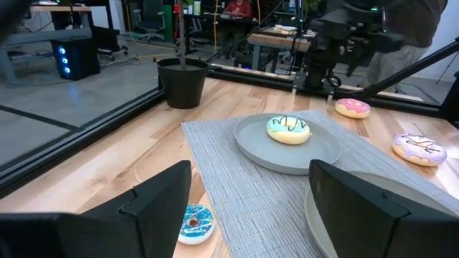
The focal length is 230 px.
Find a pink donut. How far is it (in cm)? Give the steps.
Pixel: (351, 107)
Endpoints: (336, 105), (369, 111)
Apparent size = √((369 - 336)² + (111 - 105)²) = 34 px
True size ≈ 8.2 cm
Distance from the camera = focal length · true size / apparent size = 230 · 8.2 / 34 = 55.5 cm
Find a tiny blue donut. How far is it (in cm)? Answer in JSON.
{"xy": [198, 225], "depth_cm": 25.6}
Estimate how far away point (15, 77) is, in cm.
308.4
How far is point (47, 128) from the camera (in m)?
2.04
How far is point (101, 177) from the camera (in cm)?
32.9
